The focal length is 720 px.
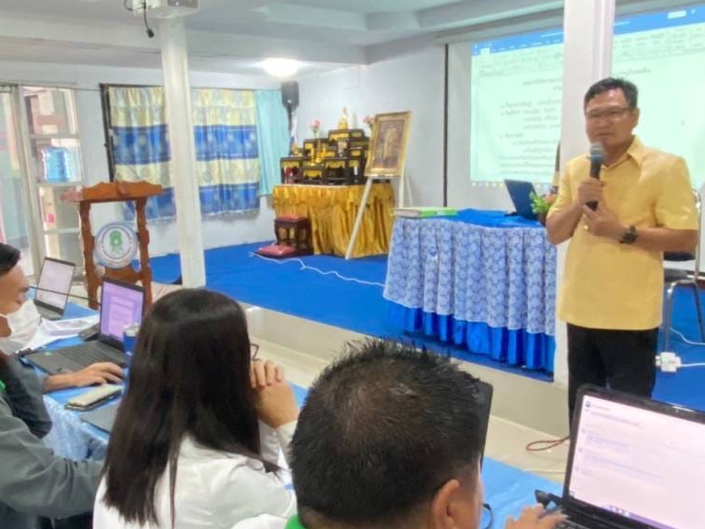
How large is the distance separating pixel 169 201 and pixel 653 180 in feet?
22.7

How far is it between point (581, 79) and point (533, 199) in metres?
0.85

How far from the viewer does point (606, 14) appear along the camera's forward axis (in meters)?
3.27

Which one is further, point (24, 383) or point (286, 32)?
point (286, 32)

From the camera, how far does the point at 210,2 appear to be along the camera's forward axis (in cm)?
540

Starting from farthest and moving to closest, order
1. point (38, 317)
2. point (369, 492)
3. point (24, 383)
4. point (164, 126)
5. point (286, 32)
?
point (164, 126)
point (286, 32)
point (38, 317)
point (24, 383)
point (369, 492)

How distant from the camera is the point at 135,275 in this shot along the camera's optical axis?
162 inches

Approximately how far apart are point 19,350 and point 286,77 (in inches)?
295

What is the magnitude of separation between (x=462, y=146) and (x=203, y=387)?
260 inches

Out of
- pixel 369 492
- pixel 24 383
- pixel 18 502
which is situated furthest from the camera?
pixel 24 383

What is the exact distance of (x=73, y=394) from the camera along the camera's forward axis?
2190mm

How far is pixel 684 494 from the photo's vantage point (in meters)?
1.09

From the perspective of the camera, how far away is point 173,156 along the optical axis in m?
5.67

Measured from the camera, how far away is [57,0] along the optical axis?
527cm

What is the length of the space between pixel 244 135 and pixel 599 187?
7243 millimetres

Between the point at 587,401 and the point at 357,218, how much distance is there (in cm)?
635

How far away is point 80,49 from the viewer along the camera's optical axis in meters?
6.62

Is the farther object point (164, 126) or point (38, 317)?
point (164, 126)

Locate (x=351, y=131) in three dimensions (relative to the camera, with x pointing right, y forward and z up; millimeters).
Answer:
(-10, 7946, 1425)

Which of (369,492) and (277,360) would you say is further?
(277,360)

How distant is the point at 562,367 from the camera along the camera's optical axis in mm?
3479

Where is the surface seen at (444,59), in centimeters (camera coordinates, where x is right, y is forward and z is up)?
(94, 756, 207)

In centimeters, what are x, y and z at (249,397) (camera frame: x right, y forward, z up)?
(-17, 122, -23)
